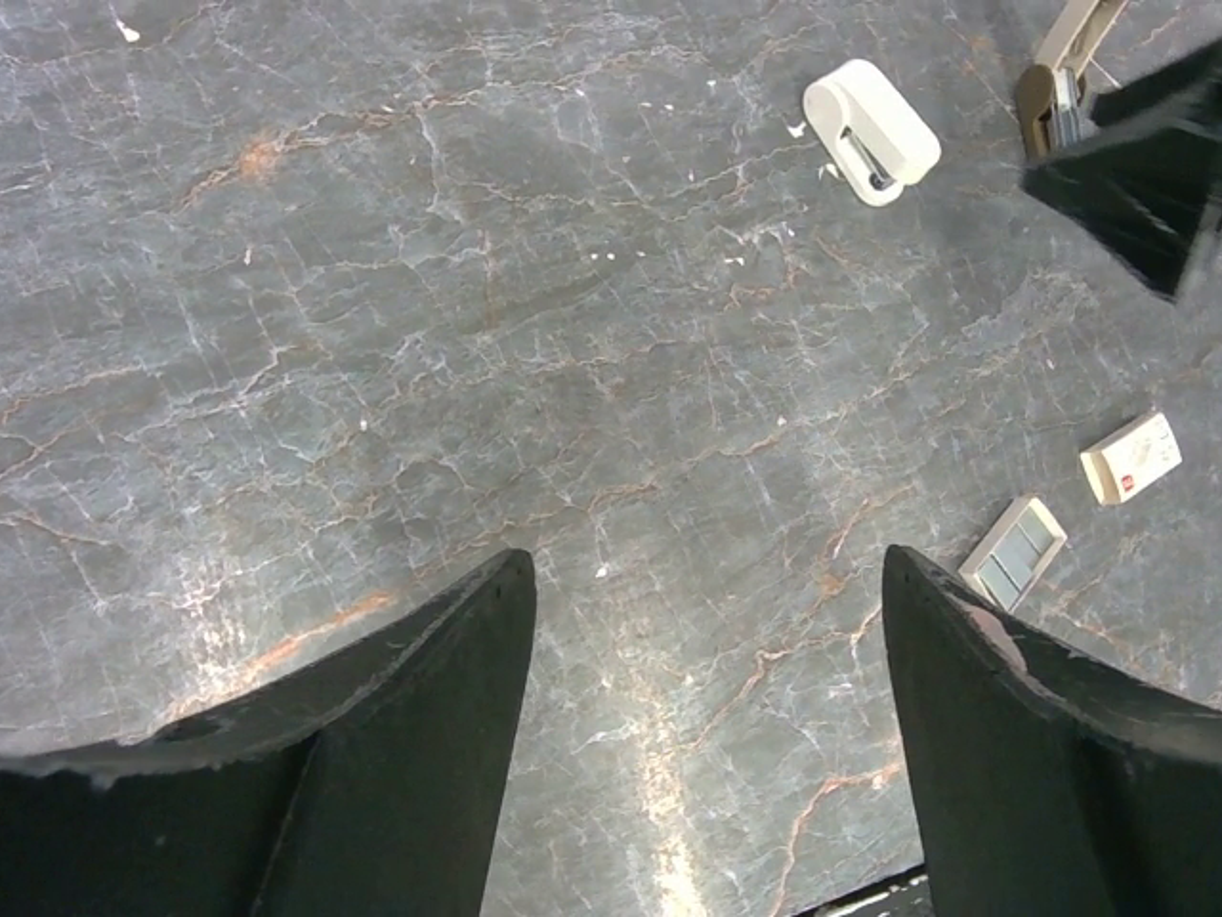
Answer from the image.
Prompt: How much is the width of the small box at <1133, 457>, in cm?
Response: About 3.4 cm.

